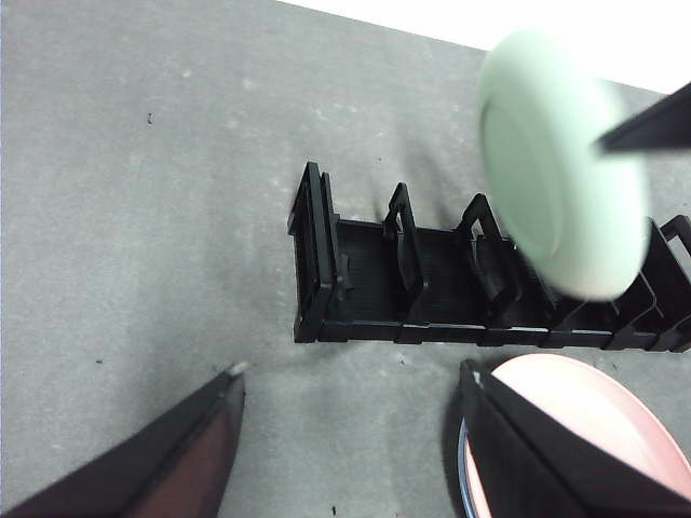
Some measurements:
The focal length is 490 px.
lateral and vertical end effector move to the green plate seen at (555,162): Right 11.0 centimetres and up 2.6 centimetres.
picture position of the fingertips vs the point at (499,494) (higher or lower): Higher.
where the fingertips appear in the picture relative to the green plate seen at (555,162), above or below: Below.
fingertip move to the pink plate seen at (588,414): Right 19.3 centimetres, down 19.1 centimetres and forward 23.1 centimetres.
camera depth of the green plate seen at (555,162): 27.1 centimetres.
